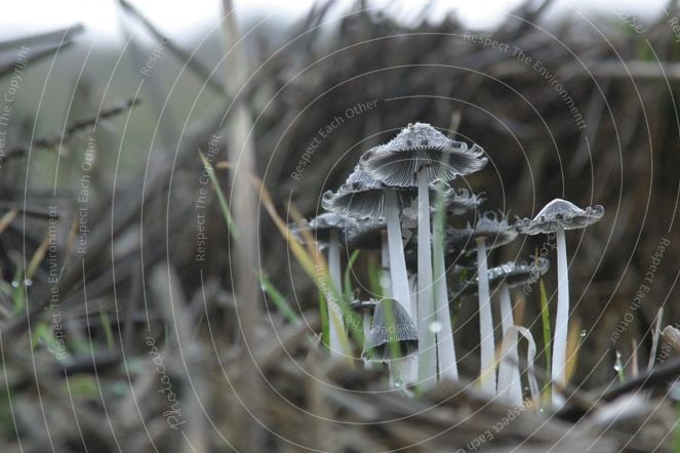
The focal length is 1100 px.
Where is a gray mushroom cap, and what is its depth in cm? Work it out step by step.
Position in the image: (367, 197)
Opposite edges: (322, 199), (451, 190)
Size in the image = √((451 − 322)² + (199 − 190)²) = 129 px
True size ≈ 4.1 cm
Depth = focal length × true size ÷ size in the image = 1100 × 4.1 ÷ 129 = 35.0 cm
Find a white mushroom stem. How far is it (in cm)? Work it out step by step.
Position in the image: (425, 288)
Opposite edges: (423, 169), (427, 386)
Size in the image = √((427 − 423)² + (386 − 169)²) = 217 px
True size ≈ 6.5 cm
Depth = focal length × true size ÷ size in the image = 1100 × 6.5 ÷ 217 = 32.9 cm
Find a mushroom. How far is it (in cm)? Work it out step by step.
Position in the image: (421, 174)
Opposite edges: (421, 123), (429, 385)
Size in the image = √((429 − 421)² + (385 − 123)²) = 262 px
True size ≈ 7.8 cm
Depth = focal length × true size ÷ size in the image = 1100 × 7.8 ÷ 262 = 32.7 cm
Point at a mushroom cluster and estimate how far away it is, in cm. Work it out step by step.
Position in the image: (431, 255)
Opposite edges: (369, 151), (520, 400)
Size in the image = √((520 − 369)² + (400 − 151)²) = 291 px
True size ≈ 8.8 cm
Depth = focal length × true size ÷ size in the image = 1100 × 8.8 ÷ 291 = 33.3 cm
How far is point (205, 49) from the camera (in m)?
0.384
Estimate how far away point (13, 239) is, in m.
0.386
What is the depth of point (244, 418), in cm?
25.6
